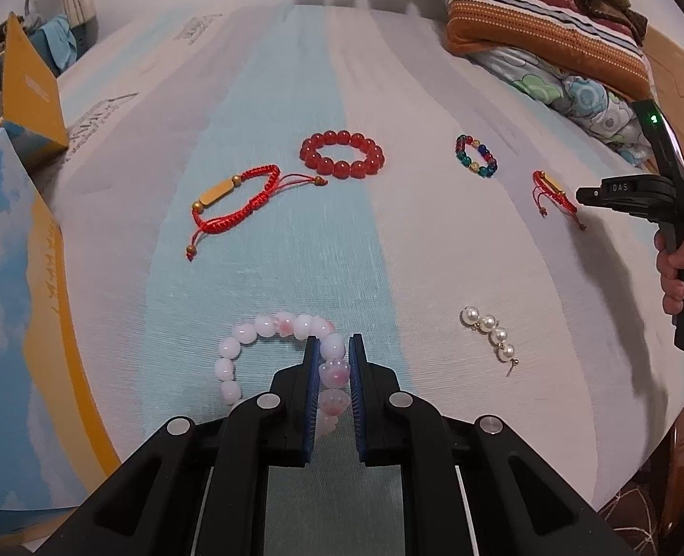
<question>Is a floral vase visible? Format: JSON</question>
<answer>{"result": false}</answer>
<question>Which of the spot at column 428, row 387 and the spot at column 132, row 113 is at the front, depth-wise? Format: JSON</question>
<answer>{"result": "spot at column 428, row 387"}</answer>
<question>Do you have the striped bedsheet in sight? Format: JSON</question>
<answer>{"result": true}</answer>
